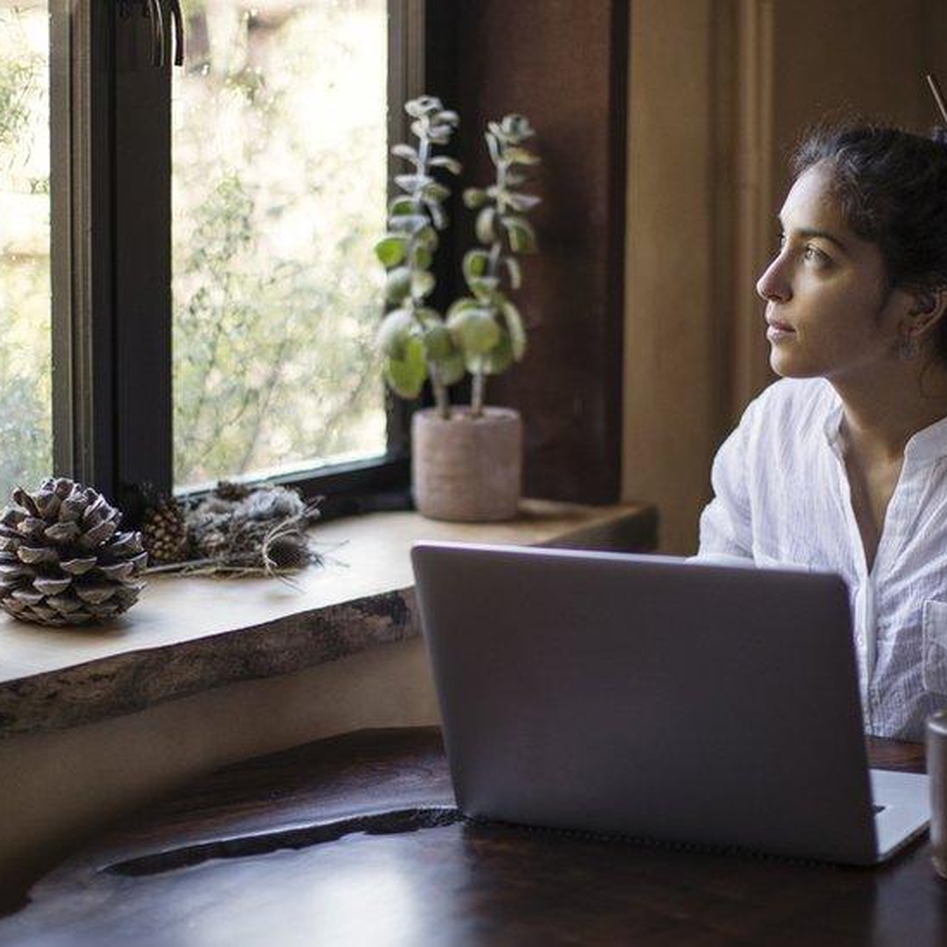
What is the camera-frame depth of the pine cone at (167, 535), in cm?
217.2
